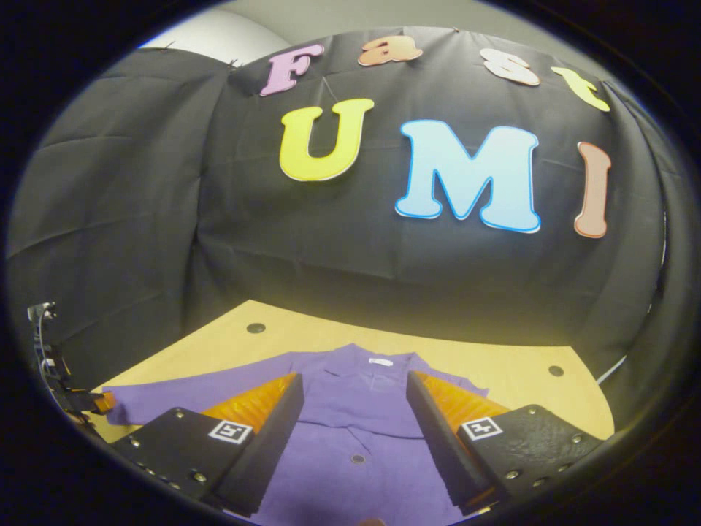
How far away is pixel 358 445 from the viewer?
242mm

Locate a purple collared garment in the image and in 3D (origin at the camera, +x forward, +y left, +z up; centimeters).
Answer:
(354, 409), at (32.3, -0.5, -27.9)

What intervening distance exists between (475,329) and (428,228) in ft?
1.104

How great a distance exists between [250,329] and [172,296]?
24.10 inches

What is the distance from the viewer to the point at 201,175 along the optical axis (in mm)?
786

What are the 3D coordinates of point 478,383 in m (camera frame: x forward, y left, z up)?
(0.387, -0.276, -0.294)

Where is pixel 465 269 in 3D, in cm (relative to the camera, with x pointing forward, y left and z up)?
(52.6, -28.2, -1.8)

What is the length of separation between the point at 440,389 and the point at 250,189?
806mm

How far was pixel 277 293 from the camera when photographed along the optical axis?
745mm

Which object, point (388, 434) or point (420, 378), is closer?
point (420, 378)

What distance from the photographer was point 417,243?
56.0 cm

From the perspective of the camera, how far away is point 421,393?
0.363 feet

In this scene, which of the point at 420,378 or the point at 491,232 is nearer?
the point at 420,378

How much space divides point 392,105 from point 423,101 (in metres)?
0.091

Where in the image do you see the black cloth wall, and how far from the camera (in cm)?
[354, 248], 62.1 cm

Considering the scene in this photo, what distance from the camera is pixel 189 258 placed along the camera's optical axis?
2.889 ft

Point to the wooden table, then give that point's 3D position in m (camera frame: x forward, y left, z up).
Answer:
[522,380], at (0.369, -0.400, -0.307)

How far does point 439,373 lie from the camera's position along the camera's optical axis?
432 mm

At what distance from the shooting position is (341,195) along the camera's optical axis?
1.991ft

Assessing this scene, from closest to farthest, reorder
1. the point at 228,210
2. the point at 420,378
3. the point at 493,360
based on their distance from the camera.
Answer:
the point at 420,378 < the point at 493,360 < the point at 228,210
